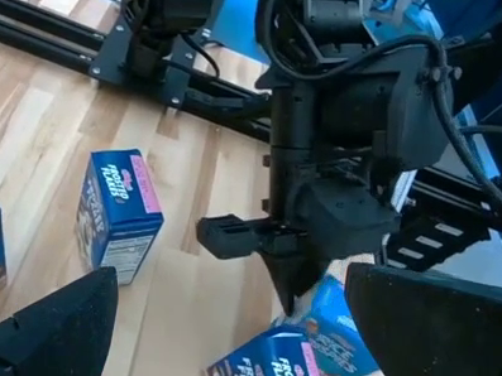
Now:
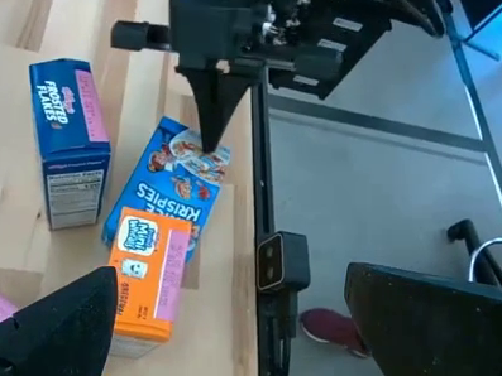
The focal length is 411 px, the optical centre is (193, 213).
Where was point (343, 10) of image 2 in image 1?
[445, 218]
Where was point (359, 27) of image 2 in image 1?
[460, 233]
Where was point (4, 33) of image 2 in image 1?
[170, 235]
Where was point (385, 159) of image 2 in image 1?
hidden
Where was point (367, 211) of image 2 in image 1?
hidden
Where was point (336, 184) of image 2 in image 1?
hidden
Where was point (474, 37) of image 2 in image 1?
out of view
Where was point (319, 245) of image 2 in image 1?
out of view
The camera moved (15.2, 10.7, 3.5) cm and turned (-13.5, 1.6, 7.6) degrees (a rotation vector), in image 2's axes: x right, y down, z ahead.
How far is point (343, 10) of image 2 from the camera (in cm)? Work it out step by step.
Same point in image 1: (445, 218)
Lens distortion: small
With the camera's turn undone = (445, 218) rotated by (13.5, -1.6, -7.6) degrees = (430, 87)
Disparity in x = 430 - 343 = 87 px
Pixels from centre = 430 - 193 = 237 px
Depth = (focal length * move right - pixels from centre * move ahead) / disparity = (411 * 15.2 - 237 * 3.5) / 87 = (6247.2 - 829.5) / 87 = 5417.7 / 87 = 62.3 cm
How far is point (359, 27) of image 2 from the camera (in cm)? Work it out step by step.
Same point in image 1: (460, 233)
Lens distortion: small
With the camera's turn undone = (460, 233) rotated by (13.5, -1.6, -7.6) degrees = (445, 101)
Disparity in x = 445 - 359 = 86 px
Pixels from centre = 445 - 193 = 252 px
Depth = (focal length * move right - pixels from centre * move ahead) / disparity = (411 * 15.2 - 252 * 3.5) / 86 = (6247.2 - 882) / 86 = 5365.2 / 86 = 62.4 cm
